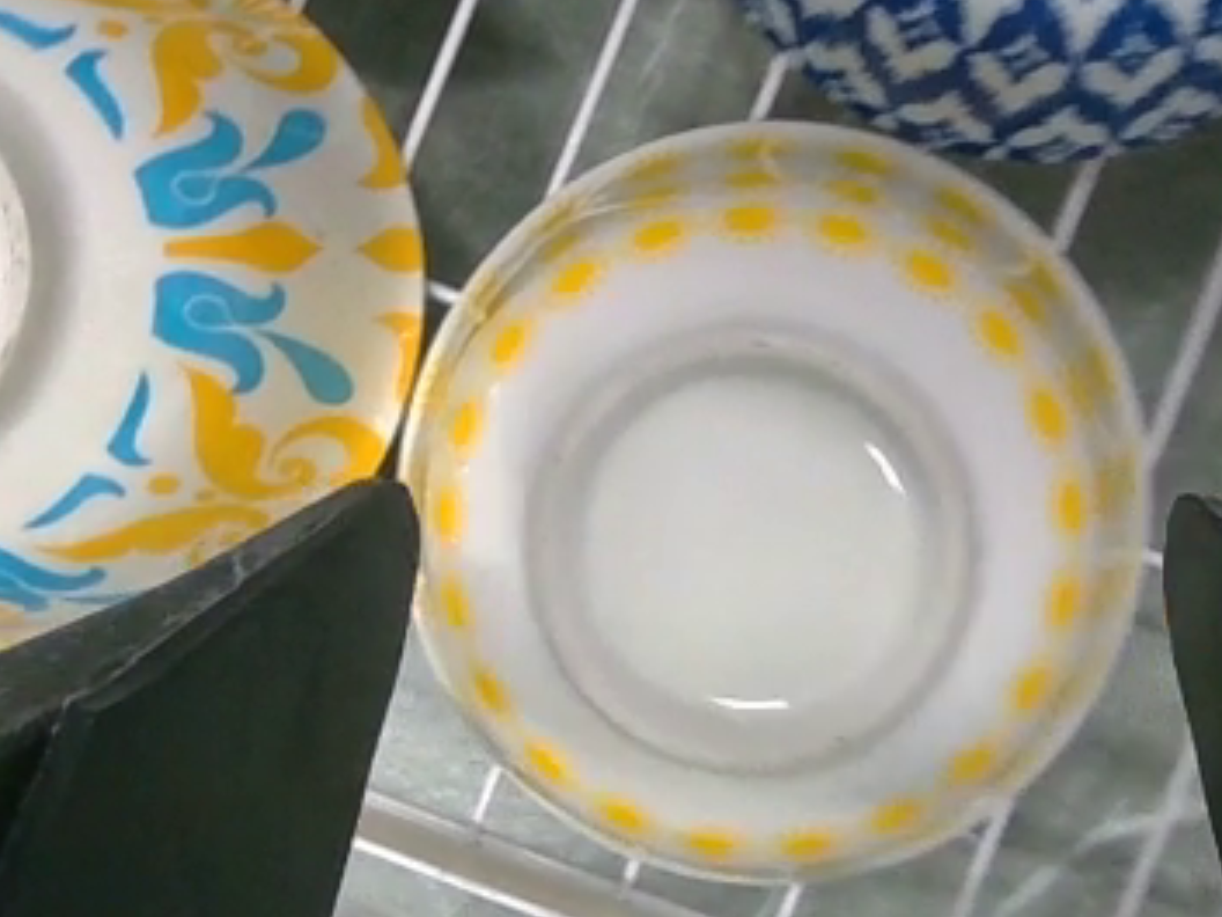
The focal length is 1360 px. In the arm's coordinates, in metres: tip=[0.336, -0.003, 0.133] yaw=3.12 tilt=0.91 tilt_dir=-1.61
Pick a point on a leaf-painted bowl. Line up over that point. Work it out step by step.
Leaf-painted bowl: at (57, 244)
Spot straight below the gripper: (808, 516)
Offset right in the picture ≈ -0.098 m
Offset up in the picture ≈ 0.035 m
Picture right, in the arm's axes = (cos(yaw), sin(yaw)) = (cos(3.12), sin(3.12)) = (-1.000, 0.022)
Picture up, in the arm's axes = (-sin(yaw), cos(yaw)) = (-0.022, -1.000)
Move = offset right × picture right + offset up × picture up = -0.098 × (-1.000, 0.022) + 0.035 × (-0.022, -1.000) = (0.097, -0.037) m
New position = tip + move = (0.336, -0.003) + (0.097, -0.037) = (0.433, -0.040) m
Distance to move = √(0.097² + (-0.037)²) = 0.104 m
Lined up to begin with (within 0.02 m)? 0.104 ≥ 0.02, so no
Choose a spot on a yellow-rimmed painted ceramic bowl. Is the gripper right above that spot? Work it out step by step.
Yellow-rimmed painted ceramic bowl: at (775, 435)
Spot straight below the gripper: (808, 516)
Offset right in the picture ≈ -0.004 m
Offset up in the picture ≈ 0.010 m
Picture right, in the arm's axes = (cos(yaw), sin(yaw)) = (cos(3.12), sin(3.12)) = (-1.000, 0.022)
Picture up, in the arm's axes = (-sin(yaw), cos(yaw)) = (-0.022, -1.000)
Move = offset right × picture right + offset up × picture up = -0.004 × (-1.000, 0.022) + 0.010 × (-0.022, -1.000) = (0.004, -0.010) m
New position = tip + move = (0.336, -0.003) + (0.004, -0.010) = (0.340, -0.013) m
Distance to move = √(0.004² + (-0.010)²) = 0.011 m
Lined up (within 0.02 m)? 0.011 < 0.02, so yes
